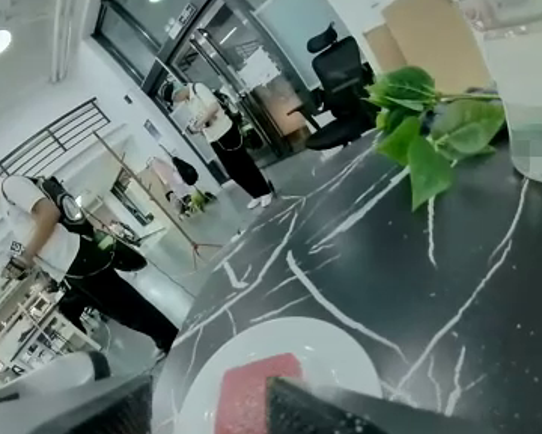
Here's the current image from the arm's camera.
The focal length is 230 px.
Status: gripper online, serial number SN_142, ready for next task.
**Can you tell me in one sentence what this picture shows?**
A tilted view over a dark marble-patterned table with a white plate and green leaves on it, with two people wearing white tops and black trousers standing in the room beyond.

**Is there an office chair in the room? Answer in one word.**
Yes

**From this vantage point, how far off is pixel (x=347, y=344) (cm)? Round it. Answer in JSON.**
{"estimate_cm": 14}

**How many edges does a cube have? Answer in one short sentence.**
A cube has twelve edges.

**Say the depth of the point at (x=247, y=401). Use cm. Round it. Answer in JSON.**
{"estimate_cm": 12}

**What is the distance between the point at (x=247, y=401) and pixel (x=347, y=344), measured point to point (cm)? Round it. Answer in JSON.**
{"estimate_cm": 8}

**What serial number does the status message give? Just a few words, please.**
Serial number SN_142

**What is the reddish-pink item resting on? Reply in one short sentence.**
The reddish-pink item is on a white plate.

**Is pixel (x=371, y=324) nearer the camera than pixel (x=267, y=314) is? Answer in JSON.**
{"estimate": true}

